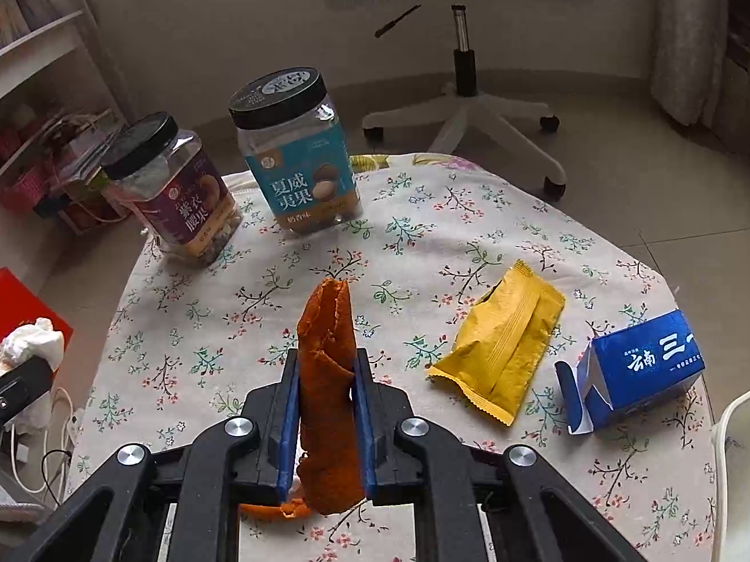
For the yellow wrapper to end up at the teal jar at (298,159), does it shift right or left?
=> left
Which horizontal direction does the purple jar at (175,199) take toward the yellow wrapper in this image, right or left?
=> right
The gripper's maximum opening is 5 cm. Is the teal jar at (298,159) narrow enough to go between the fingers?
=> no
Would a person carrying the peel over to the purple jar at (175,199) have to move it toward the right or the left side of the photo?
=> left
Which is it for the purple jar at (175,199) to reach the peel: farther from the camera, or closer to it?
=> closer
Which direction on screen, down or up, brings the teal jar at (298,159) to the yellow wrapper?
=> down
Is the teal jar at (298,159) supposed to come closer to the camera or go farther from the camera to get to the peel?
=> closer
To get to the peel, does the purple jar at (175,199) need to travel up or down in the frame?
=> down
